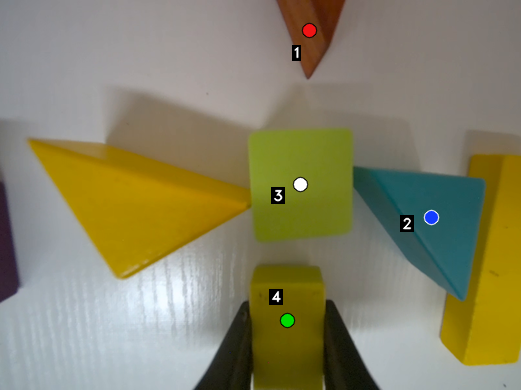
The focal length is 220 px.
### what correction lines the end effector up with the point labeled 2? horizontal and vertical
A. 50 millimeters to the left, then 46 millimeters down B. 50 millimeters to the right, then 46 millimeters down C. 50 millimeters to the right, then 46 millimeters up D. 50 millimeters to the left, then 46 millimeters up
C.

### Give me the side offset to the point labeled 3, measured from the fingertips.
4 millimeters to the right

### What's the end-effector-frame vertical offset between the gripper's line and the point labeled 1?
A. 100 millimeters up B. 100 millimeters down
A.

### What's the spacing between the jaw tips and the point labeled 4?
13 millimeters

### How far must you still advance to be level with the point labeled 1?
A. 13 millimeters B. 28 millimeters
B.

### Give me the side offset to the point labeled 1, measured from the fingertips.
7 millimeters to the right

